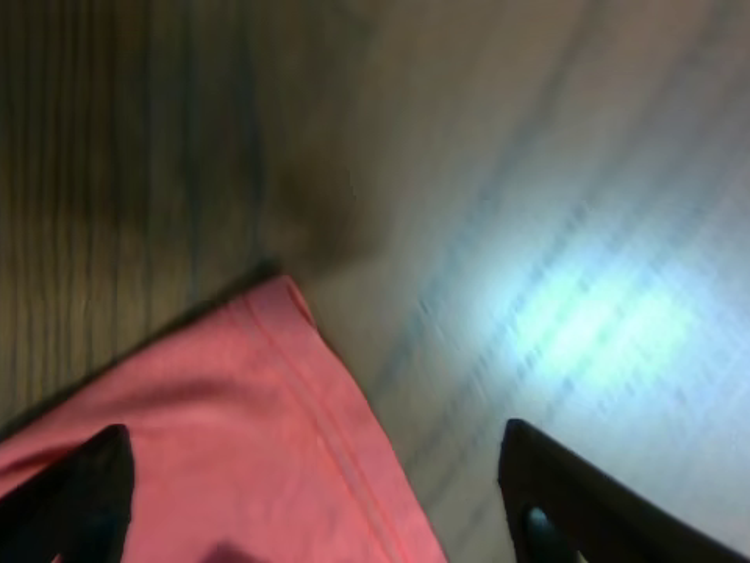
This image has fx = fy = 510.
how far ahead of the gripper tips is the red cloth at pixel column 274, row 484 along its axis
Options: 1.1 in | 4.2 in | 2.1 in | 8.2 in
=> 2.1 in
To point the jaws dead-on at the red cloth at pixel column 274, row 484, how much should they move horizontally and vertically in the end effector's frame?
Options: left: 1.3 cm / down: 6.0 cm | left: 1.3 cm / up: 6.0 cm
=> left: 1.3 cm / down: 6.0 cm
